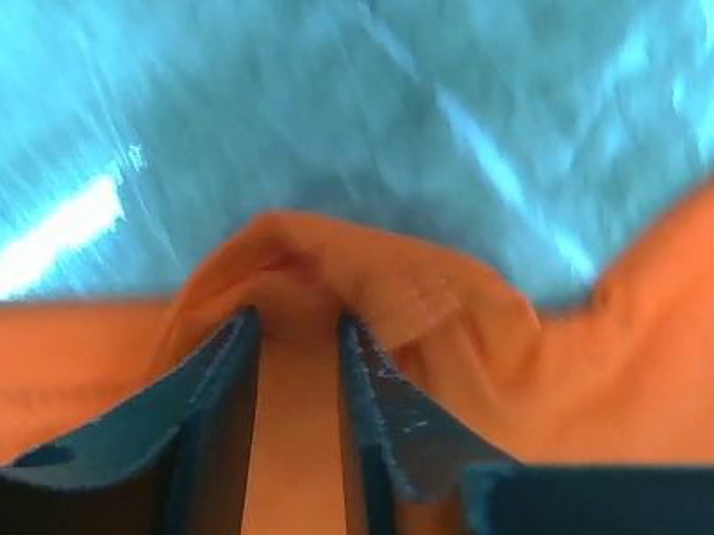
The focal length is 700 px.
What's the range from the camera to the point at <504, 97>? 15.6 cm
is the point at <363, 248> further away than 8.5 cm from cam yep
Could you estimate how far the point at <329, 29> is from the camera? 14.6 cm
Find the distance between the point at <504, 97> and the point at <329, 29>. 4.2 cm
